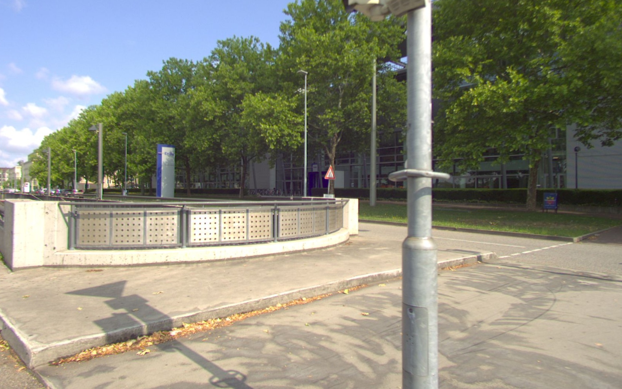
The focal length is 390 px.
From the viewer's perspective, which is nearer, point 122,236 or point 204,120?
point 122,236

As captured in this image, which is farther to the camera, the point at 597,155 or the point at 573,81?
the point at 597,155

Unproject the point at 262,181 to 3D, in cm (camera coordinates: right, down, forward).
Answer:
(-807, -208, 6358)

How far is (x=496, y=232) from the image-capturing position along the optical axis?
1542 cm

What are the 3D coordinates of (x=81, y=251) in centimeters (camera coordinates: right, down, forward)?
(-303, 74, 501)

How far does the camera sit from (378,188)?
153 feet

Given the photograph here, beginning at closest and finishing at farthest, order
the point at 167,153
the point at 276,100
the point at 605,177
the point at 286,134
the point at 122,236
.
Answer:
the point at 122,236
the point at 286,134
the point at 276,100
the point at 605,177
the point at 167,153

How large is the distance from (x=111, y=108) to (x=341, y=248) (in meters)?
73.1

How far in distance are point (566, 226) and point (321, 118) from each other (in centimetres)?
1804

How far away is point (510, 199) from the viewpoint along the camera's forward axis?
97.1 feet

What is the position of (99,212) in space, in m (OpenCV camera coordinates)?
(-17.33, 1.44, 31.07)

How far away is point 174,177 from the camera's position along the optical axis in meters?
41.1

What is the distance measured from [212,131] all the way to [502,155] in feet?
81.7

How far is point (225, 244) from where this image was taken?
18.2 ft

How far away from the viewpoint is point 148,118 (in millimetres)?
55786

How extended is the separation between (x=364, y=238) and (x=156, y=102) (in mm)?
44746

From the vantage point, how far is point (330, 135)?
34063mm

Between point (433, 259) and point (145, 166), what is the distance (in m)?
43.8

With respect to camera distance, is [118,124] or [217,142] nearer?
[217,142]

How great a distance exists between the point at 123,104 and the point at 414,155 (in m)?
42.8

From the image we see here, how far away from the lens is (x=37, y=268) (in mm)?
5386

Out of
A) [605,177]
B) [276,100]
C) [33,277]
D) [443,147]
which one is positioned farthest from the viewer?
[605,177]

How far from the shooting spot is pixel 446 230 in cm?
1678
